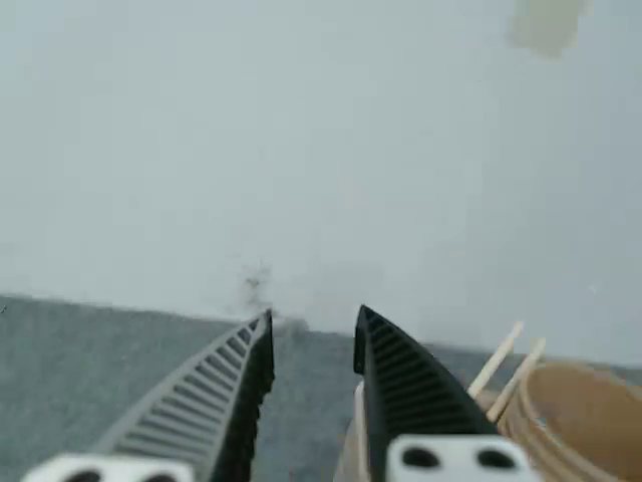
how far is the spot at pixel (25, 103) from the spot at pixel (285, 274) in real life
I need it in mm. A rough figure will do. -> ~296 millimetres
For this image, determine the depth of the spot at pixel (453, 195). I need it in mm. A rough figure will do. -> ~469 millimetres
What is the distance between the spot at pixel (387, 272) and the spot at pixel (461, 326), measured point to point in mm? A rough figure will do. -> ~111 millimetres
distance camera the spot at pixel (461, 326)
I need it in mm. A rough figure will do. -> ~530 millimetres
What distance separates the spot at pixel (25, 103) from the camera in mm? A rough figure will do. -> ~407 millimetres
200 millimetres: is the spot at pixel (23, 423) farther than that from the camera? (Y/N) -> Y
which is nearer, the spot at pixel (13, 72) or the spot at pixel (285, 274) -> the spot at pixel (13, 72)
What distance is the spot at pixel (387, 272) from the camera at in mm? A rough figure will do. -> ~513 millimetres
